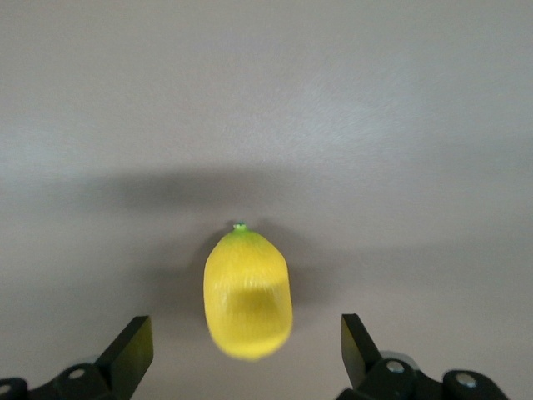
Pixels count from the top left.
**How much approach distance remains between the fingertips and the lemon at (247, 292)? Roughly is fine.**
About 0.03 m

